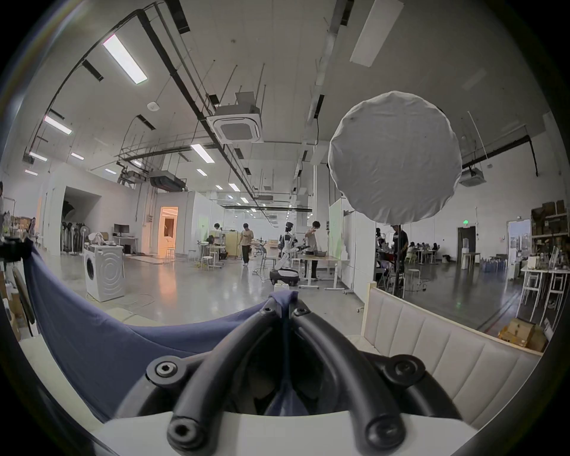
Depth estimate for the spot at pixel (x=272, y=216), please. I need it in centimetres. 708 centimetres
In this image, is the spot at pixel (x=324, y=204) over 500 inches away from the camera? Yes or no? No
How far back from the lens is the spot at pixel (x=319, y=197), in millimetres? 5384 millimetres
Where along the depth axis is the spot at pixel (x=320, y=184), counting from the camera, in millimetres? 5461 millimetres
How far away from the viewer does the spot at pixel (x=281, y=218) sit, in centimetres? 707 centimetres
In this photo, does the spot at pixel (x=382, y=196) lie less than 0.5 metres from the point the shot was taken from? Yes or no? No
